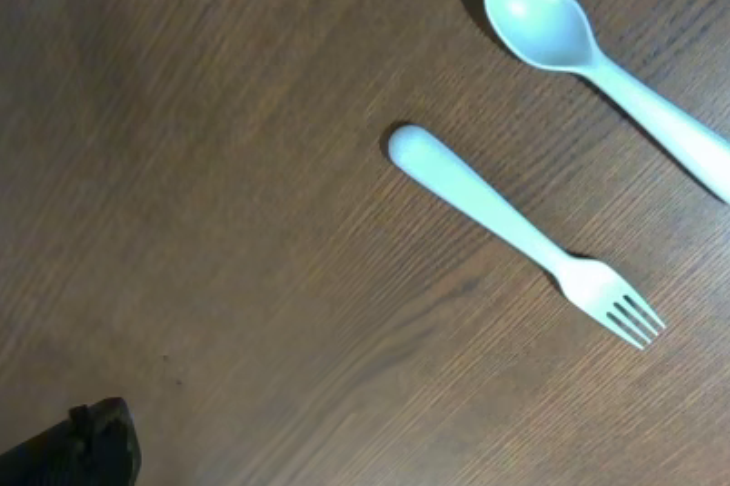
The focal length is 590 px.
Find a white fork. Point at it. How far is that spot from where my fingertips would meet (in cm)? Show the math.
Where the fingertips would meet: pixel (418, 431), depth ≈ 9.5 cm
White fork: pixel (592, 283), depth ≈ 29.2 cm
Forward = object depth − fingertip depth = 29.2 − 9.5 = 19.7 cm
Right of the fingertips ≈ 8.6 cm
Down from the fingertips ≈ -0.1 cm
Straight-line distance = √(forward² + right² + down²) = √(19.7² + 8.6² + (-0.1)²) = 21.5 cm
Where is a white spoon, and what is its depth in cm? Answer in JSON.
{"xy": [536, 15], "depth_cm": 25.7}
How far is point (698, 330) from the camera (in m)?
0.298
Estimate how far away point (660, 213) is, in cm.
28.4
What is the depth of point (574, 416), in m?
0.318
